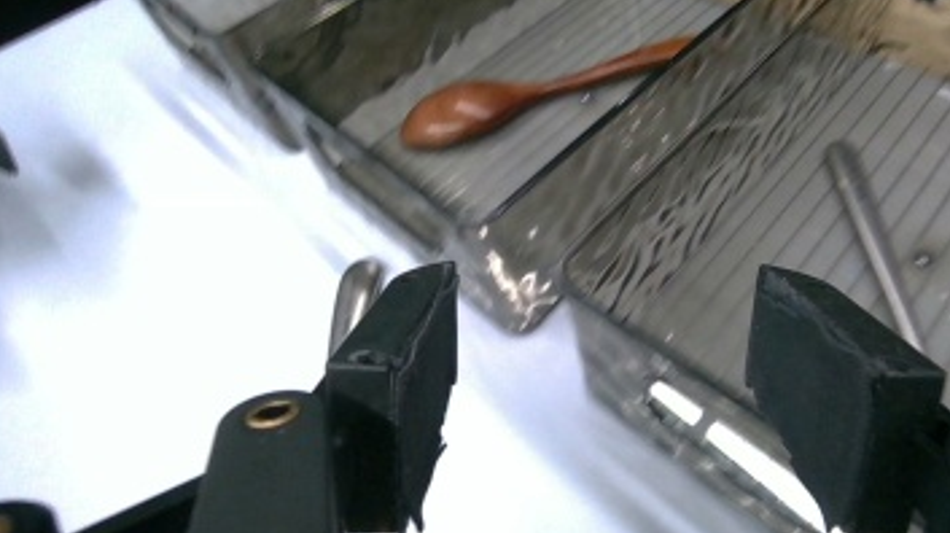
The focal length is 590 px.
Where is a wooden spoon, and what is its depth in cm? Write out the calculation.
Pixel: (469, 106)
Endpoints: (402, 131), (681, 38)
Apparent size = √((681 - 402)² + (131 - 38)²) = 294 px
Real size ≈ 15.9 cm
Distance = focal length · real size / apparent size = 590 · 15.9 / 294 = 31.9 cm
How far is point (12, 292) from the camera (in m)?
0.297
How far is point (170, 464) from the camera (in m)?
0.229
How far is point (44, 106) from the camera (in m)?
0.391
